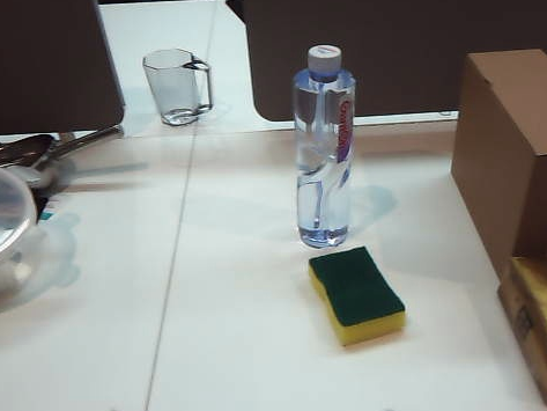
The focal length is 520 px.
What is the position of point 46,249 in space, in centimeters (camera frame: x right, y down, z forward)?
(-27.9, 5.5, 66.4)

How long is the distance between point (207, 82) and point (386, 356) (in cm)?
56.7

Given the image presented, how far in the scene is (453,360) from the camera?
0.493 m

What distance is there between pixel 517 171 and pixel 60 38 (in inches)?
24.52

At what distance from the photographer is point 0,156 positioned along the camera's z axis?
76.4cm

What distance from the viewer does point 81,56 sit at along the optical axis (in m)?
0.774

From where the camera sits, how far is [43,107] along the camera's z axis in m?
0.822

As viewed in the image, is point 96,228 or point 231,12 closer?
point 96,228

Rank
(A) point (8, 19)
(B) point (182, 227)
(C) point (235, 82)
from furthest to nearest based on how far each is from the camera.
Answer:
(C) point (235, 82)
(A) point (8, 19)
(B) point (182, 227)

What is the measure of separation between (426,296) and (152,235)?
0.344m

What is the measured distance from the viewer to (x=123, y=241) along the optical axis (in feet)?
2.191

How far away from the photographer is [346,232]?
64.6 cm

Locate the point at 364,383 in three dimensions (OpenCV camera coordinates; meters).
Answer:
(0.085, 0.166, 0.480)

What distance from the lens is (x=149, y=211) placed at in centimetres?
71.4

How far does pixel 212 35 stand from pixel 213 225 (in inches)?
27.24

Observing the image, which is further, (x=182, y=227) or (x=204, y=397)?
(x=182, y=227)

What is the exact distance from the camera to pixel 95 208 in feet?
2.383

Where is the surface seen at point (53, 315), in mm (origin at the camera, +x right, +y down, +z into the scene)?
(-236, 119, 576)

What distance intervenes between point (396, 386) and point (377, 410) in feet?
0.104

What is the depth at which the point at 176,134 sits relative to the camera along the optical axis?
878 mm

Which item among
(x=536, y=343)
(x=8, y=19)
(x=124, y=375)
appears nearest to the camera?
(x=536, y=343)

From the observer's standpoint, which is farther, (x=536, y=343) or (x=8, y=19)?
(x=8, y=19)

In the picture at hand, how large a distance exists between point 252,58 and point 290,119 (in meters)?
0.118
